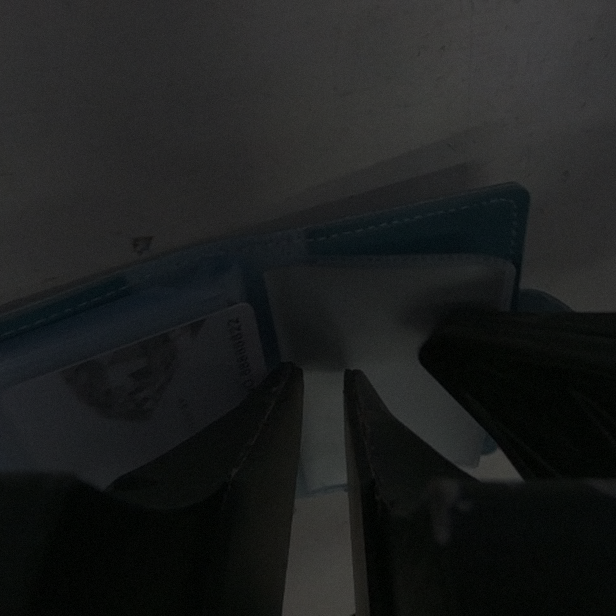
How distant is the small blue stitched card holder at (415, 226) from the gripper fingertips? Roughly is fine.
47 mm

